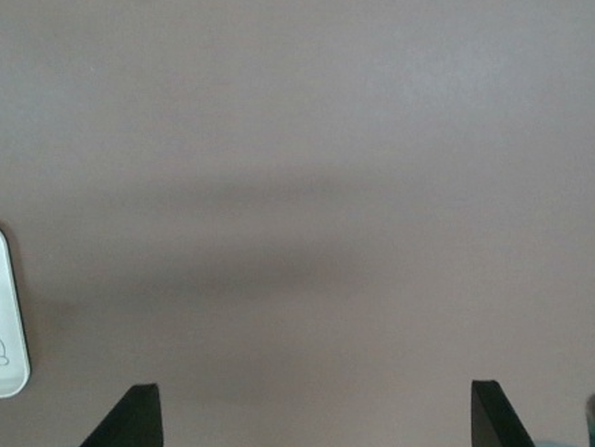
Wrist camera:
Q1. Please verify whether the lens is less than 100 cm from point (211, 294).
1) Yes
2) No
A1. 1

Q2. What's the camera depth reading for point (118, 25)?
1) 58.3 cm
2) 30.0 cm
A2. 1

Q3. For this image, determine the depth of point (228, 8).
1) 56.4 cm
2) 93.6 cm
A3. 1

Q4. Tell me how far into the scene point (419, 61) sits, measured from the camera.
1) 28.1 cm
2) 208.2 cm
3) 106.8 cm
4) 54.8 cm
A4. 4

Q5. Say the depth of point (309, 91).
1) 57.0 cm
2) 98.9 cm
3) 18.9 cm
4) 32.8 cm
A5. 1

